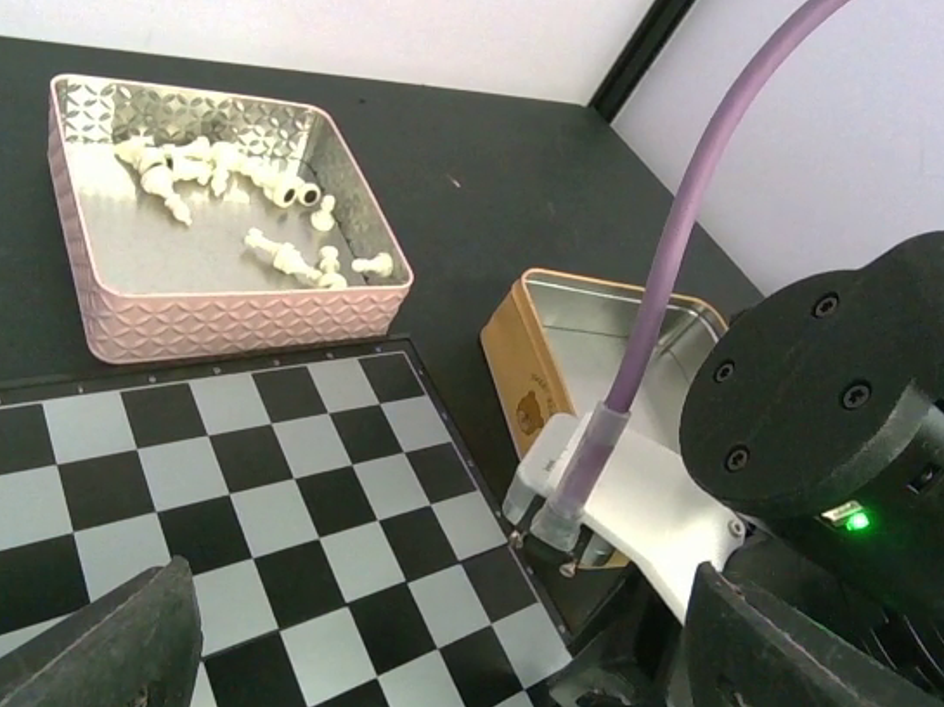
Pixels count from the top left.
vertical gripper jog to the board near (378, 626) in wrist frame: 0.155 m down
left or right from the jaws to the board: left
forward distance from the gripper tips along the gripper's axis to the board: 0.145 m
